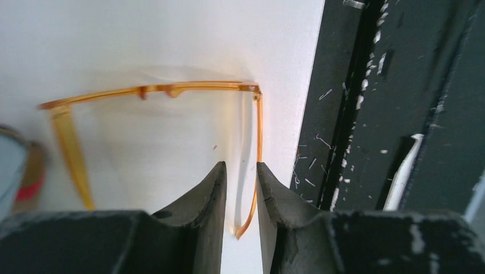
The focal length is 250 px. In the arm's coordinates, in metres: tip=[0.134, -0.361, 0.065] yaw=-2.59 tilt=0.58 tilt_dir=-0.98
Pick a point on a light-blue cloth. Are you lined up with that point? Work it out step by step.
Light-blue cloth: at (12, 149)
Going straight down, the gripper lands at: (243, 138)
Error right in the picture ≈ -0.183 m
Error up in the picture ≈ -0.005 m
Picture right, in the arm's axes = (cos(yaw), sin(yaw)) = (cos(-2.59), sin(-2.59)) = (-0.852, -0.524)
Picture up, in the arm's axes = (-sin(yaw), cos(yaw)) = (0.524, -0.852)
Move = error right × picture right + error up × picture up = -0.183 × (-0.852, -0.524) + (-0.005) × (0.524, -0.852) = (0.153, 0.100) m
New position = tip + move = (0.134, -0.361) + (0.153, 0.100) = (0.287, -0.261) m
Length of the move = √(0.153² + 0.100²) = 0.183 m
Lined up (within 0.02 m)? 0.183 ≥ 0.02, so no
